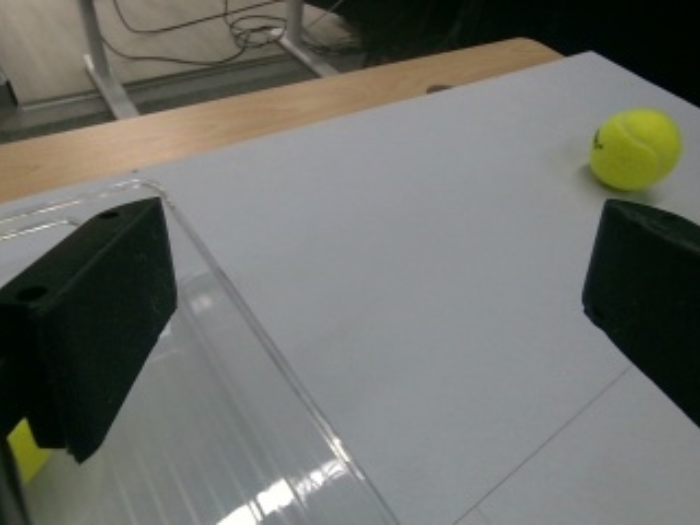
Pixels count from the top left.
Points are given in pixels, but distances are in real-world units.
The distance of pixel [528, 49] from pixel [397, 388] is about 59.8 centimeters.
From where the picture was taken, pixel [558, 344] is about 28.4 centimeters away.
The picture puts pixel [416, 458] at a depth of 22.4 centimeters.
